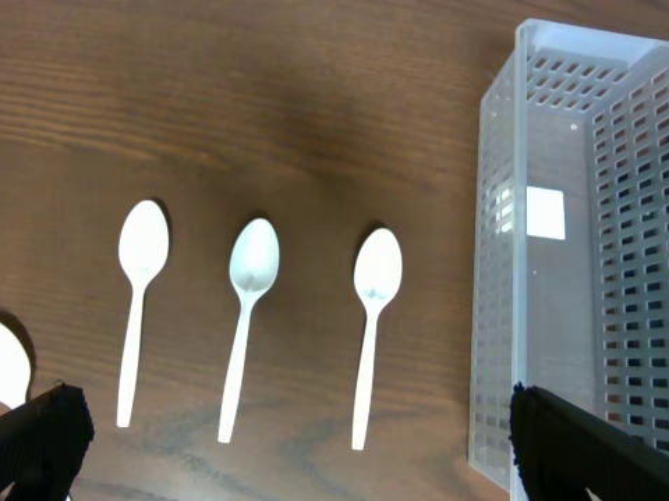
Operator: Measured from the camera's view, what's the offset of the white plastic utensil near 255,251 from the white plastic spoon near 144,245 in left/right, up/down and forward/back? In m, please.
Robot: right: 0.086, down: 0.004, forward: 0.002
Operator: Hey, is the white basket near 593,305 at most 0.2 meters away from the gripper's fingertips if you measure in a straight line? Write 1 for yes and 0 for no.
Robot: 0
